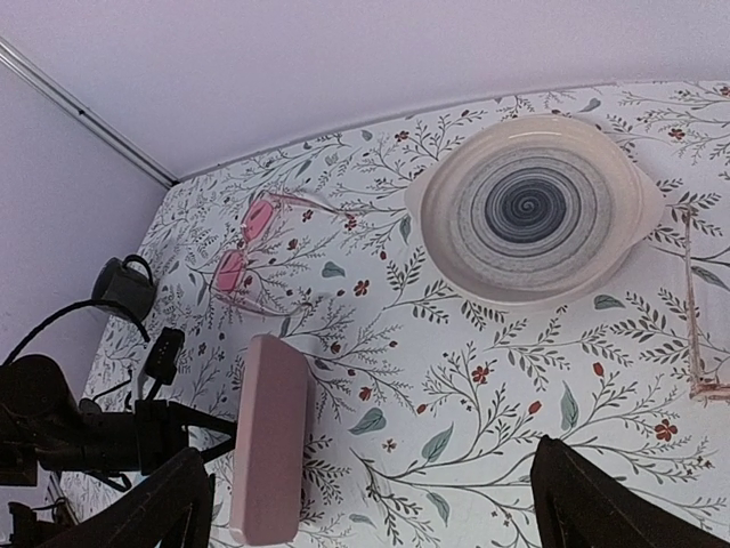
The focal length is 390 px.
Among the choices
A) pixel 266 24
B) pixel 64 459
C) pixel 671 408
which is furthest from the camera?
pixel 266 24

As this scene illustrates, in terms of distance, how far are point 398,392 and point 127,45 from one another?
2.027 ft

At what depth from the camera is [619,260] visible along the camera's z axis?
8.87 inches

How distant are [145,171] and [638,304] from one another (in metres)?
0.937

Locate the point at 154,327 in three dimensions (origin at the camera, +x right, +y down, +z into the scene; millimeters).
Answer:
(-334, 87, 547)

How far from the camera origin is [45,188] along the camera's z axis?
59.7cm

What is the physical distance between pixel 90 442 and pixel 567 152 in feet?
1.565

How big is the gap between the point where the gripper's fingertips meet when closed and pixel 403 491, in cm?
19.4

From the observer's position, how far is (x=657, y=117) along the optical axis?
26.9 centimetres

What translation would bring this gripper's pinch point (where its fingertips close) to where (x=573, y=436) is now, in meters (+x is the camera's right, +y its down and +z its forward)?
(0.131, 0.054, 0.118)

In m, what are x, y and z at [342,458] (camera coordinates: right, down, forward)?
(-0.020, 0.150, 0.289)

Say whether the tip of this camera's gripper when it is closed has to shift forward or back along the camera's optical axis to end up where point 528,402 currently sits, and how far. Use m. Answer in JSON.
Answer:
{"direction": "forward", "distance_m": 0.145}

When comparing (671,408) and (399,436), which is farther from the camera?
(399,436)

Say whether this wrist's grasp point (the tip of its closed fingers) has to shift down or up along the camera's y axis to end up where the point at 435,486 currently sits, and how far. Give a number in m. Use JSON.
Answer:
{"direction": "down", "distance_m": 0.099}

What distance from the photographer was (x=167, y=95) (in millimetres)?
554

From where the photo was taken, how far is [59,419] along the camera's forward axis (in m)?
0.218

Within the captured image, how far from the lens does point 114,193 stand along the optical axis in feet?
2.412

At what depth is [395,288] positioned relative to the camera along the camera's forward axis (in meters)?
0.342

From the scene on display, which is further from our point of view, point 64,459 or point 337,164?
point 337,164

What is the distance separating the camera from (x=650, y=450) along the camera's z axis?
0.586ft

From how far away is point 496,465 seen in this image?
229 millimetres

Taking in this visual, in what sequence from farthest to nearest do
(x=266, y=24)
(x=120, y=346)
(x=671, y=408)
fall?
(x=120, y=346) > (x=266, y=24) > (x=671, y=408)

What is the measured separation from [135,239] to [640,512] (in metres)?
0.945

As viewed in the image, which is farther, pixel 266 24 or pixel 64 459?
pixel 266 24

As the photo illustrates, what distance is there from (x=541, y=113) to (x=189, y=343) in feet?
1.638

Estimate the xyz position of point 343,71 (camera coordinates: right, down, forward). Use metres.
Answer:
(-0.029, -0.247, 0.437)

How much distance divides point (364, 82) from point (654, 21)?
340mm
